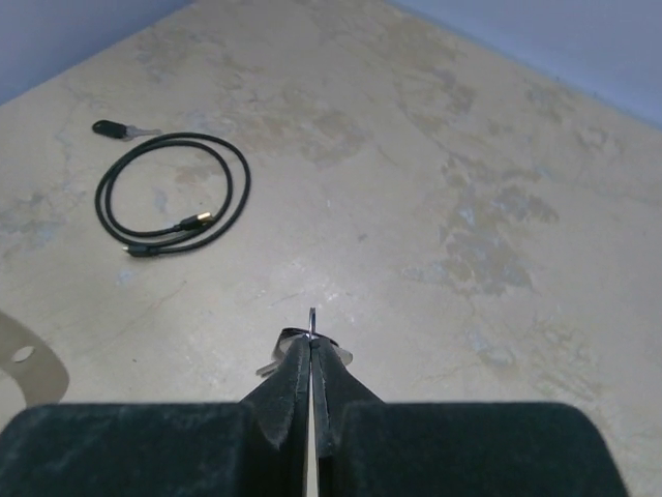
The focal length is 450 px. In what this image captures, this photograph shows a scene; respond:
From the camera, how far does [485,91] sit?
554 mm

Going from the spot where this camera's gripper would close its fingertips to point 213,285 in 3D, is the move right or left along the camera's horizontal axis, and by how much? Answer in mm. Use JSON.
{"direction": "left", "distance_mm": 104}

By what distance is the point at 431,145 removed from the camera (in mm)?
506

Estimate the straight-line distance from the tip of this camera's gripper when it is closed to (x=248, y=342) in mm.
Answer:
255

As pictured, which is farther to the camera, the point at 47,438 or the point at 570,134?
the point at 570,134

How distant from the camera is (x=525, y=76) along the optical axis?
56.9 cm

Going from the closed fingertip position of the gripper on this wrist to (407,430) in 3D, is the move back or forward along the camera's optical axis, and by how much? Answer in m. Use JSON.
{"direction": "back", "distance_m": 0.114}

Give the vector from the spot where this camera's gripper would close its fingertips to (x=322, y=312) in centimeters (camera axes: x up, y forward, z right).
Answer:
(-2.9, 25.4, -0.2)

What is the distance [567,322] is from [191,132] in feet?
1.439

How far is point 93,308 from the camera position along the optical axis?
0.407m

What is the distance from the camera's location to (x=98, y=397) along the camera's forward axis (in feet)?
1.195

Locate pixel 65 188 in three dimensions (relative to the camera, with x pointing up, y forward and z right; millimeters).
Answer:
(65, 483, -292)

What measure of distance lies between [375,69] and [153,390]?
456mm

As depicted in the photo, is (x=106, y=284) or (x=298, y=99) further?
(x=298, y=99)

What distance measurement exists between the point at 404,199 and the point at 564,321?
0.609 ft

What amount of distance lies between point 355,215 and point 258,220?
99mm

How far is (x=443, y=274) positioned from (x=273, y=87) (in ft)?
1.058

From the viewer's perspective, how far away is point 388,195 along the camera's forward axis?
470 millimetres

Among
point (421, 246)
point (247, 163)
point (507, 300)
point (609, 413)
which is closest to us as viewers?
point (609, 413)

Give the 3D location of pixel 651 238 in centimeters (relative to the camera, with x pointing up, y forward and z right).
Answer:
(0.9, 43.5, 30.6)

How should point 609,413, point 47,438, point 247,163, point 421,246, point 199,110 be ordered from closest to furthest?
point 47,438
point 609,413
point 421,246
point 247,163
point 199,110

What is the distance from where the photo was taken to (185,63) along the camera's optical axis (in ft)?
1.953

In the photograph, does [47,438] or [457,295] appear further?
[457,295]

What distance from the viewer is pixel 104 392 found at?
36.6 cm

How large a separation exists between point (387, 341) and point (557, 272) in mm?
172

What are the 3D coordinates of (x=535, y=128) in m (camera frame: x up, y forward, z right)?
(0.136, 0.518, 0.232)

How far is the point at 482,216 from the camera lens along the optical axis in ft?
1.485
